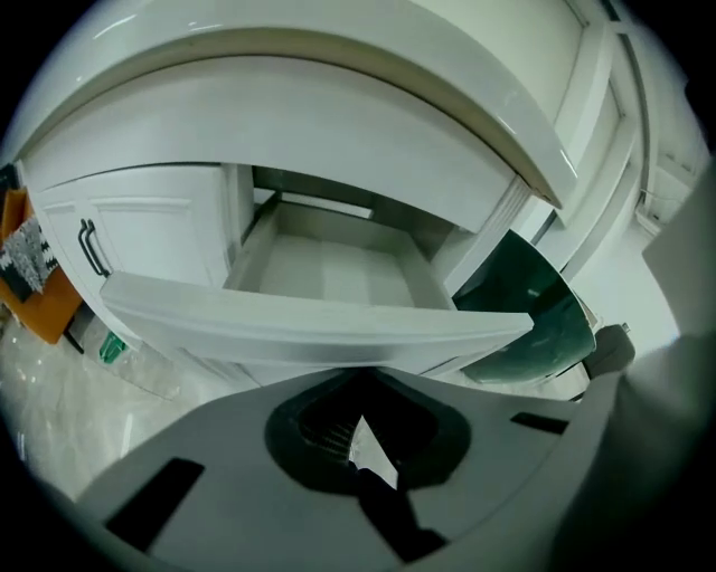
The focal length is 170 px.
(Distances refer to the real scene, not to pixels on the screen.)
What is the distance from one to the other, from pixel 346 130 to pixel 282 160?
0.182 feet

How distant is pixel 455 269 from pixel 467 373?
86.2 centimetres

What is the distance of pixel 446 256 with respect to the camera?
22.4 centimetres

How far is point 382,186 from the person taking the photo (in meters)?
0.137

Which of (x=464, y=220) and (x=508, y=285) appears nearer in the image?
(x=464, y=220)

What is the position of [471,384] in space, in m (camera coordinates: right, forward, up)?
(0.600, 0.731, -0.540)

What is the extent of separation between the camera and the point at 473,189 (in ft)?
0.466

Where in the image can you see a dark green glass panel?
[525, 307]

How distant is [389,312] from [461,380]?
3.201ft

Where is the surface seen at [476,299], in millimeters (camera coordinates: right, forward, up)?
(466, 598, -61)

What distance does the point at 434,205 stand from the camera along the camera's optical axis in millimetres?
154

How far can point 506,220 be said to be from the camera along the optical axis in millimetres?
169

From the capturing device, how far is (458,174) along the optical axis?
0.431 ft

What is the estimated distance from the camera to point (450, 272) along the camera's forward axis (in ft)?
0.721

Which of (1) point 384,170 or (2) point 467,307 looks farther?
(2) point 467,307

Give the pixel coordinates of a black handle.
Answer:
[92,246]

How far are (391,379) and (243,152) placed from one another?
0.195 meters

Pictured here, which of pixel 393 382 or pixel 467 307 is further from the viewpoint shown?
pixel 467 307

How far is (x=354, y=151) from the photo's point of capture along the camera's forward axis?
0.375ft

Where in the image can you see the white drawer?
(318, 317)
